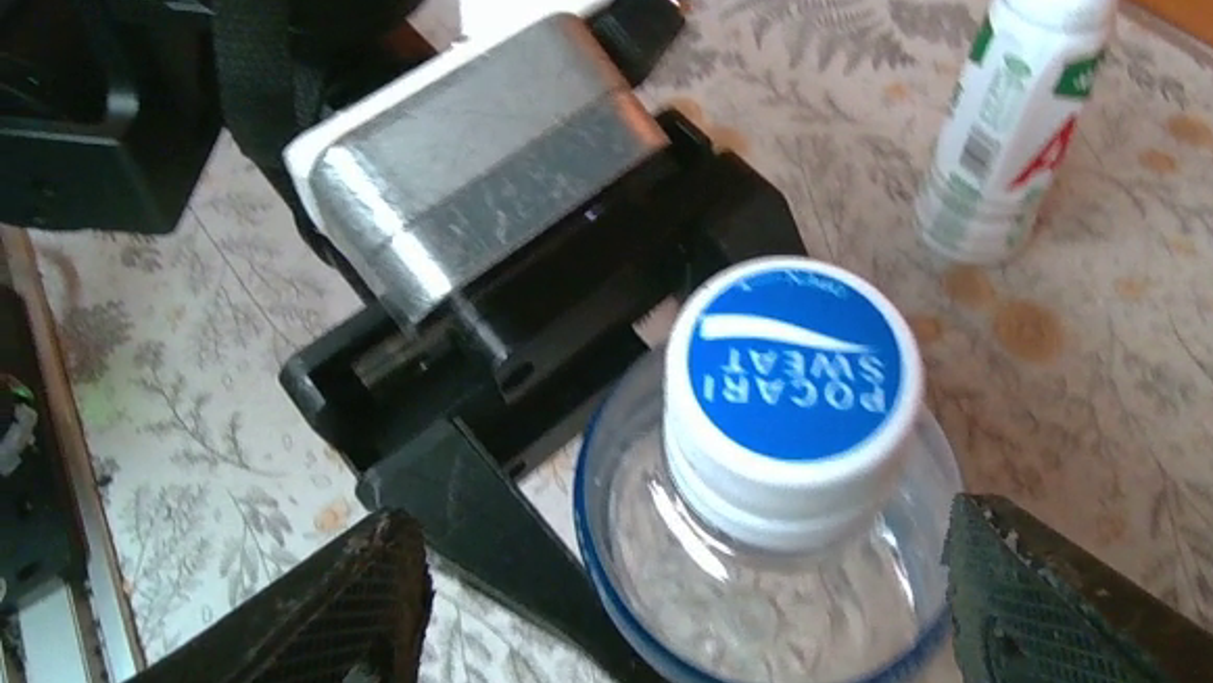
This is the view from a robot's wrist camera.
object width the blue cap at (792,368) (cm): 2.7
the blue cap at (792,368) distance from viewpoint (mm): 88
